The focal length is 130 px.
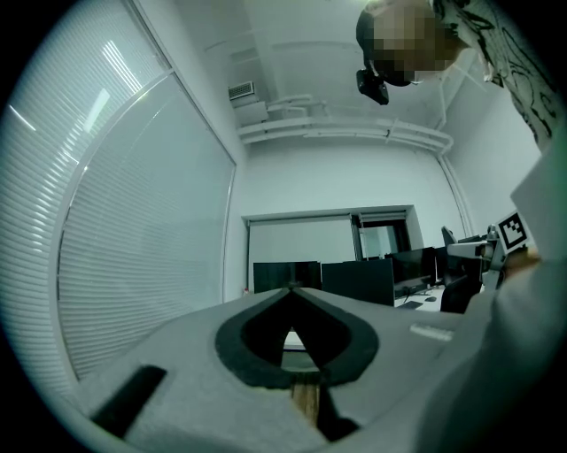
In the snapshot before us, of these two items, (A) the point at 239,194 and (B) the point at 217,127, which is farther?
(A) the point at 239,194

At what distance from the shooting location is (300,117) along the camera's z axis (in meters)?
1.35

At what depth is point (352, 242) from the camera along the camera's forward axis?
4.700ft

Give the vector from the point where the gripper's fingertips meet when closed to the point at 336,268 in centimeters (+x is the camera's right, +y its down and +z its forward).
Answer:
(36.5, 26.4, 81.2)

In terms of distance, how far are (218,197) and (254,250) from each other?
0.74m

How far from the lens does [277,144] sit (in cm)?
183.4

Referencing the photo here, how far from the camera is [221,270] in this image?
1.14 meters

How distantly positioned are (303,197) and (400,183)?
4.293 feet

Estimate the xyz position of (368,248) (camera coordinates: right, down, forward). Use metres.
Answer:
(1.102, 0.305, 1.608)

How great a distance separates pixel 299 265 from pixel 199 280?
2.660 feet

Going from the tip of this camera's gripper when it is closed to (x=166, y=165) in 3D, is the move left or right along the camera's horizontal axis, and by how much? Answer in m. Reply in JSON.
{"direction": "left", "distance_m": 0.728}

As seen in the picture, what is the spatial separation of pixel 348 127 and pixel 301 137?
2.318 feet

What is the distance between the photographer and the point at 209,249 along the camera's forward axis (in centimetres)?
102.3

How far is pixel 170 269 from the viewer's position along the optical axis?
0.64 meters

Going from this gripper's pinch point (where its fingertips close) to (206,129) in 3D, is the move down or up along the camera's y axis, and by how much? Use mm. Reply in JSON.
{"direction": "up", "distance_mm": 907}

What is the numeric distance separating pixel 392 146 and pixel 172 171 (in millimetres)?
2706

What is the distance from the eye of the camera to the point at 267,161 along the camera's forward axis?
1.75m

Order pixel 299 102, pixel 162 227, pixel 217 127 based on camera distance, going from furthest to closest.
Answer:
pixel 299 102, pixel 217 127, pixel 162 227

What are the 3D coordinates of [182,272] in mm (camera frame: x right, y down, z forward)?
(-672, 307, 727)

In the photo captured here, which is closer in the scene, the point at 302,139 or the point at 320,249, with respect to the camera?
the point at 320,249

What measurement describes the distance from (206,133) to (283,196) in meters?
1.02

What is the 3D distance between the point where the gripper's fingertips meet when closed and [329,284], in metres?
0.98

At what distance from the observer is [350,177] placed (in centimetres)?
150.1

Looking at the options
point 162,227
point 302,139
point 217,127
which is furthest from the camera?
point 302,139

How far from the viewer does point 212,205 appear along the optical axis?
1083 mm

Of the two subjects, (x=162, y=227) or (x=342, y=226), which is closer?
(x=162, y=227)

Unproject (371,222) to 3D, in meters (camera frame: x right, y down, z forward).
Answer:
(1.173, -0.039, 1.638)
